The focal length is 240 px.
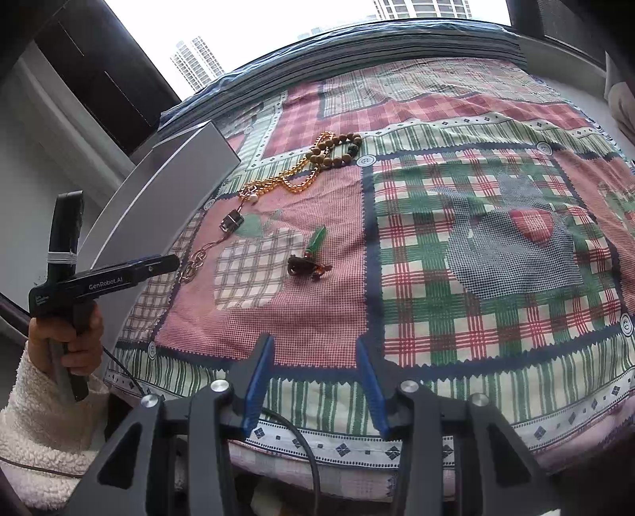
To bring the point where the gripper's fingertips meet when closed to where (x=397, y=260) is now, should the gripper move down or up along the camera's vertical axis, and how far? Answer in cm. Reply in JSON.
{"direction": "up", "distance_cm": 4.8}

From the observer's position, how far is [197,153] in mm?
320

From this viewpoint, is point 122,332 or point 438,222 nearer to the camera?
point 438,222

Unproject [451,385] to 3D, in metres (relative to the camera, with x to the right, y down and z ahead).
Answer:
(0.088, 0.071, 0.126)

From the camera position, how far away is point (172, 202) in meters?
0.32

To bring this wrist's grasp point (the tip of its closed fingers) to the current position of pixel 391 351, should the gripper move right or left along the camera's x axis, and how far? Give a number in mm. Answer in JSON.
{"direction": "right", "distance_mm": 52}

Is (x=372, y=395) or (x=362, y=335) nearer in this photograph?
(x=372, y=395)

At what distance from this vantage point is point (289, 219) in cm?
25.9

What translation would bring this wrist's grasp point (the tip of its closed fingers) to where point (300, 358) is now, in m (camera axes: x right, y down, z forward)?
(-0.011, 0.027, 0.049)

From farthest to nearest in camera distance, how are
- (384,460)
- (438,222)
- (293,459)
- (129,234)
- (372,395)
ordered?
(129,234) → (438,222) → (293,459) → (384,460) → (372,395)

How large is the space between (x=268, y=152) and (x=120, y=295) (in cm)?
33.4

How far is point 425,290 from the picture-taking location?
0.539 ft

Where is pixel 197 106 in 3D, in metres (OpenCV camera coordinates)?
(-0.376, -0.543, 0.582)

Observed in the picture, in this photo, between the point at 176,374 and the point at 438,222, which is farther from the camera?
the point at 176,374

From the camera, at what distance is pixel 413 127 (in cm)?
25.6

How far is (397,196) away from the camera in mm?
211

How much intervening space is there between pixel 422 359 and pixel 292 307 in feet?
0.35

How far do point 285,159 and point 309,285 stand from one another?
22.7 centimetres

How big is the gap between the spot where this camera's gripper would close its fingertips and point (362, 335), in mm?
54

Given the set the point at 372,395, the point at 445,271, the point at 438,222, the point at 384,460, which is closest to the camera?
the point at 372,395

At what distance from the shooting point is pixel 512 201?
16.5 centimetres

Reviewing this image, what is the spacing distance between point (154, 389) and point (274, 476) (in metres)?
0.17

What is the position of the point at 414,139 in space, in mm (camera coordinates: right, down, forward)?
(125, -167, 249)

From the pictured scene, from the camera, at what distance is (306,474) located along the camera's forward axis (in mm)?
130

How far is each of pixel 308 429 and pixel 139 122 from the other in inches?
49.92

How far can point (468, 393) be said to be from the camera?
4.62 inches

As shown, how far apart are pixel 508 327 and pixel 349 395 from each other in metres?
0.12
